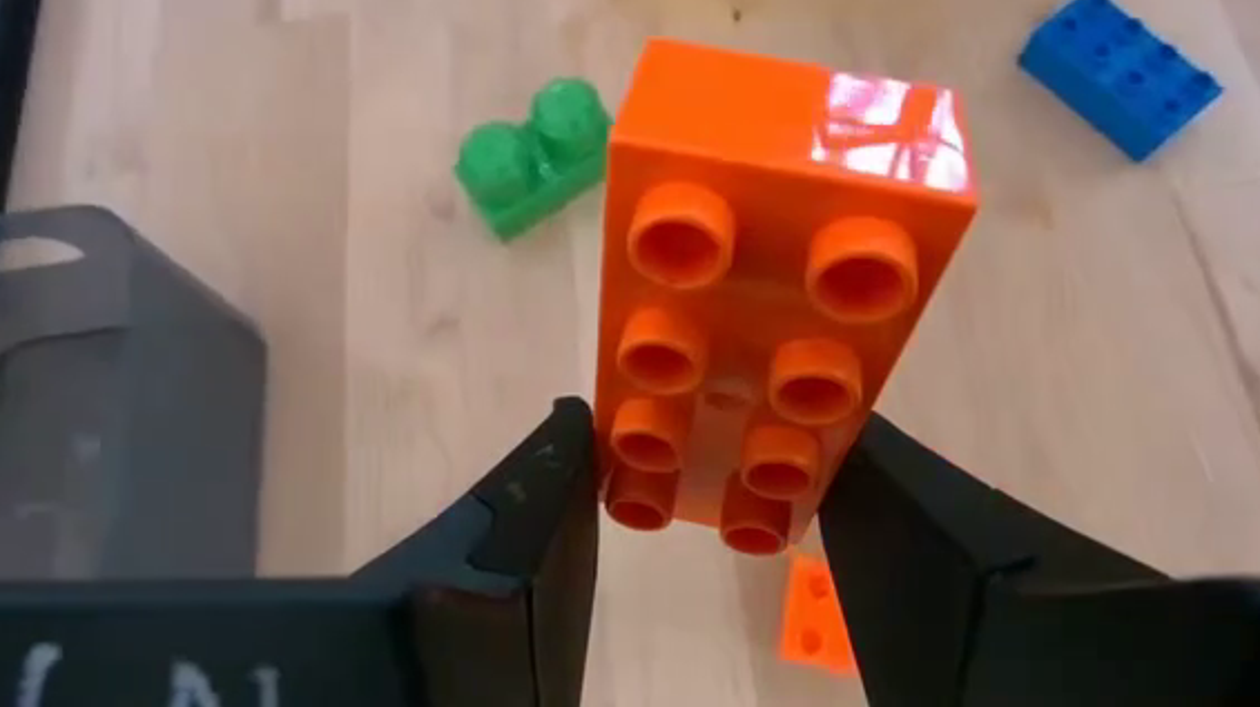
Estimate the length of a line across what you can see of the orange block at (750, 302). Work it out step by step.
Real span ≈ 2.9 cm
Opposite edges: (602, 276), (910, 332)
Span in the image = √((910 − 602)² + (332 − 276)²) = 313 px
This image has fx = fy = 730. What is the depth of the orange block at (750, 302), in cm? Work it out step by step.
Distance = focal length × real span ÷ span in the image = 730 × 2.9 ÷ 313 = 6.8 cm
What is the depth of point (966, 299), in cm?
26.8
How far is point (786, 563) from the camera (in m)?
0.247
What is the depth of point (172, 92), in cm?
32.7
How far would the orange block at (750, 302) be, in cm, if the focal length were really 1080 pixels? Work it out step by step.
Distance = focal length × real span ÷ span in the image = 1080 × 2.9 ÷ 313 = 10.0 cm
